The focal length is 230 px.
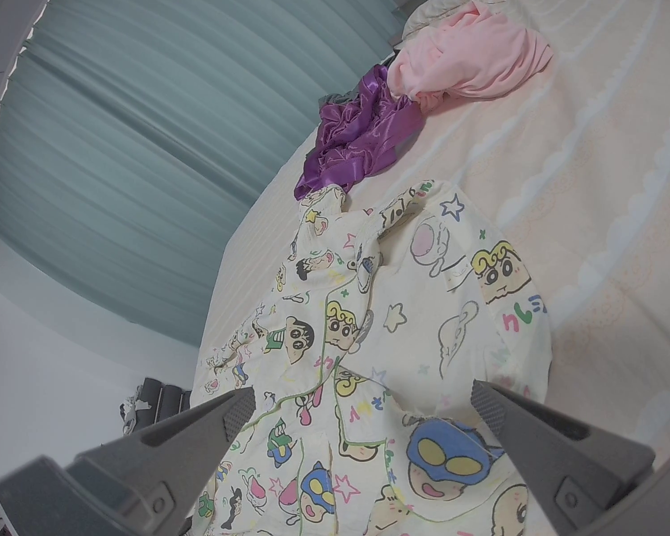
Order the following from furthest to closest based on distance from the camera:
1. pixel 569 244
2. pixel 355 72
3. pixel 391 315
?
pixel 355 72
pixel 391 315
pixel 569 244

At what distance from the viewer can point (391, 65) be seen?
285 mm

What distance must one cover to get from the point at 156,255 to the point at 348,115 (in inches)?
70.83

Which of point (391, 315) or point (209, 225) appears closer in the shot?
point (391, 315)

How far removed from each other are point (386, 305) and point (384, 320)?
12 millimetres

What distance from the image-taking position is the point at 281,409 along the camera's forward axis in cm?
21.2

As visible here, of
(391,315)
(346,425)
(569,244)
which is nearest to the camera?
(569,244)

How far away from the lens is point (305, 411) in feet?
0.630

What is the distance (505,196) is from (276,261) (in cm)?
40.4

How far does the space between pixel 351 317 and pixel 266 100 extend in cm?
147.1

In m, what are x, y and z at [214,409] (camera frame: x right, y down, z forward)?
(-0.041, 0.047, 0.066)

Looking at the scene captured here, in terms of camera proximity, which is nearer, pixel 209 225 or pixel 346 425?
pixel 346 425

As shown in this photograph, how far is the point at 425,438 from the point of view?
0.274ft

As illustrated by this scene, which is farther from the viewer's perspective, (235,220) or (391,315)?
(235,220)

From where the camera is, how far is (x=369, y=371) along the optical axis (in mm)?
170

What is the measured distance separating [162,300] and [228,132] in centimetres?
145.7

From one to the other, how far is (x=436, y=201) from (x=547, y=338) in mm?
137

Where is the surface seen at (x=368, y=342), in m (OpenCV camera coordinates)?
(0.028, 0.061, 0.183)

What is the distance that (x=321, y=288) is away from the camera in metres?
0.264

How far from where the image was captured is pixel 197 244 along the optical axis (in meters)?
1.573

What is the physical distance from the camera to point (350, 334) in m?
0.200

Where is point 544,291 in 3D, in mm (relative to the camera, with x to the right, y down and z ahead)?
(119, 13, 100)

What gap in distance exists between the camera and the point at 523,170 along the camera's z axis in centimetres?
14.2
